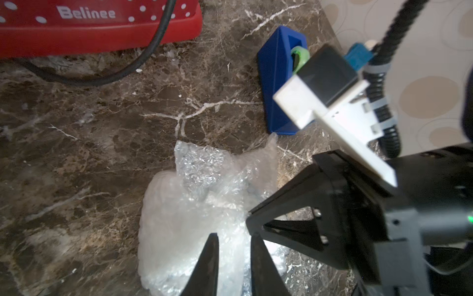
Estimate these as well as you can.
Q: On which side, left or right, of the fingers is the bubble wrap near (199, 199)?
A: Pretty sure it's left.
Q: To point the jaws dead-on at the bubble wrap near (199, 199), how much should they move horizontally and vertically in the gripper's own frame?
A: Move the gripper 3.2cm left and 2.0cm down.
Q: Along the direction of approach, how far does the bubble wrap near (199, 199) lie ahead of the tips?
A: Close to 5.3cm.
